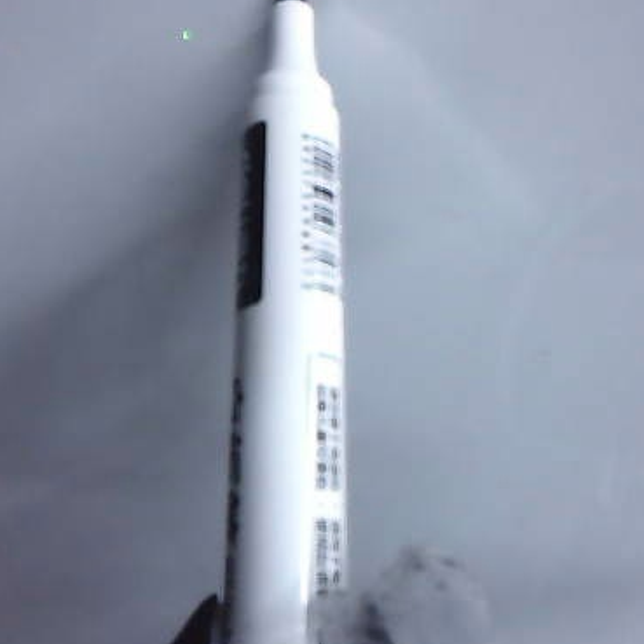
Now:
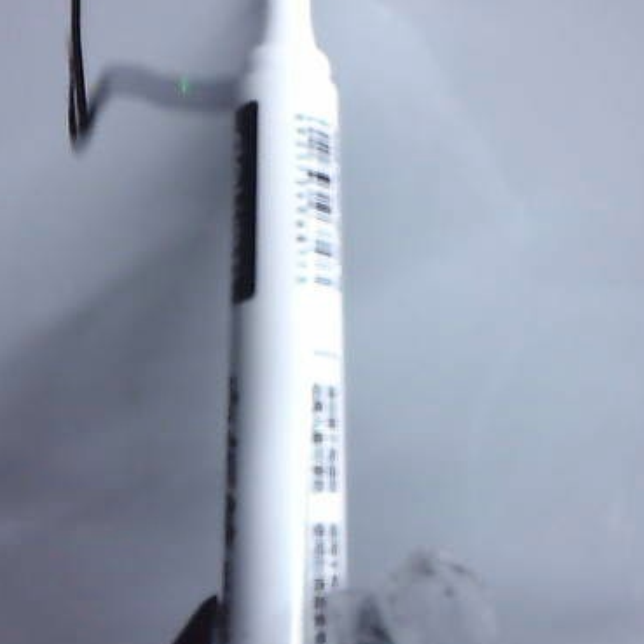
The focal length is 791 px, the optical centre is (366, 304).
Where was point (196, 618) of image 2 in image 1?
on the gripper
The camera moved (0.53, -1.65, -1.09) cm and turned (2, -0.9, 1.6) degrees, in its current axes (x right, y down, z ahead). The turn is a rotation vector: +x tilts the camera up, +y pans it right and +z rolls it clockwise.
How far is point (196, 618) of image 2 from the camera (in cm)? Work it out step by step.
Same point in image 1: it moves with the camera, so can't triangulate
Estimated depth ≈ 9.1 cm
